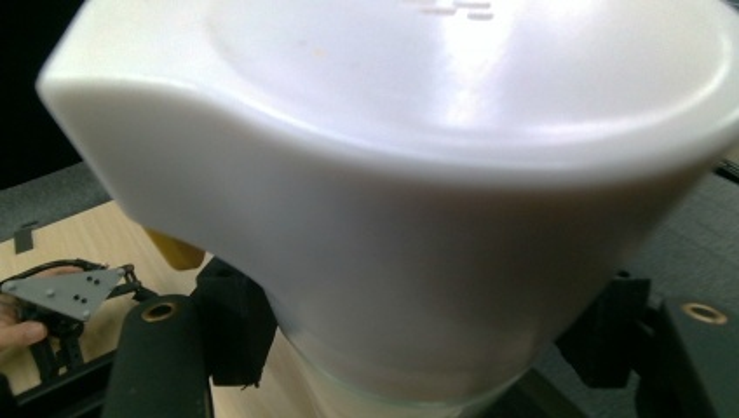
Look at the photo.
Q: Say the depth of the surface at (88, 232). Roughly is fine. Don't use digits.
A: forty-eight centimetres
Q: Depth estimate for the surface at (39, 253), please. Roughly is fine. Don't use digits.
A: forty-five centimetres
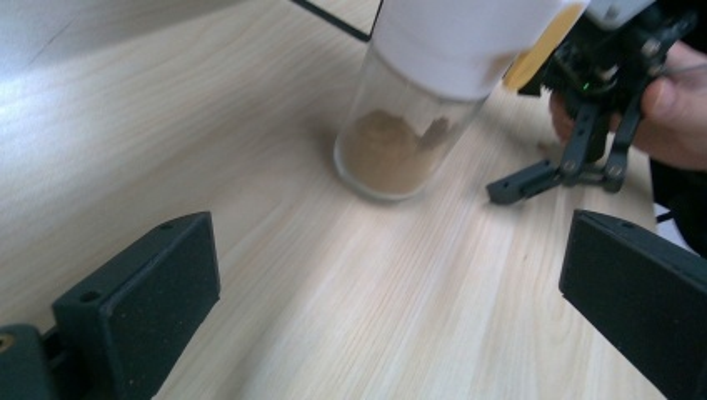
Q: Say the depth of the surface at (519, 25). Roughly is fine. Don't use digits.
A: eleven centimetres
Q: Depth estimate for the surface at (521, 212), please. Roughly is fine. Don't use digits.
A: twenty-two centimetres
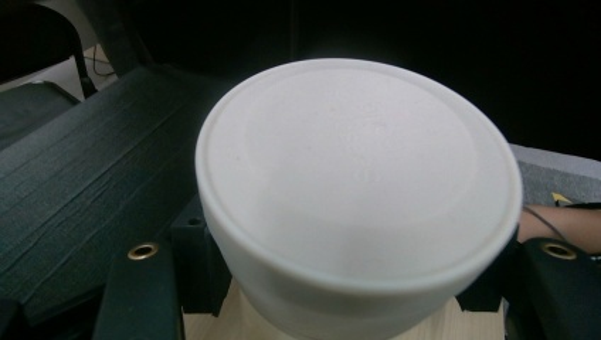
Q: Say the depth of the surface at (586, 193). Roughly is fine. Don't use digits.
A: one hundred thirty-one centimetres
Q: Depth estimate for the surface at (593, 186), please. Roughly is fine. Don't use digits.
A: one hundred thirty-four centimetres
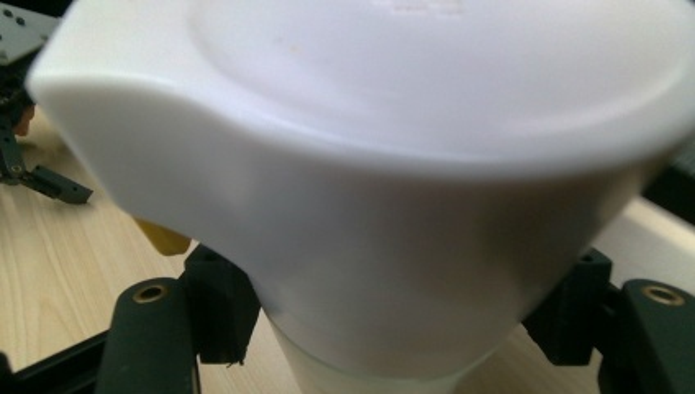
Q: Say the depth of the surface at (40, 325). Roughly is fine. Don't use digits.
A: twenty-three centimetres
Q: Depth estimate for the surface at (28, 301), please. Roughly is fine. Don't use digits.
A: twenty-four centimetres
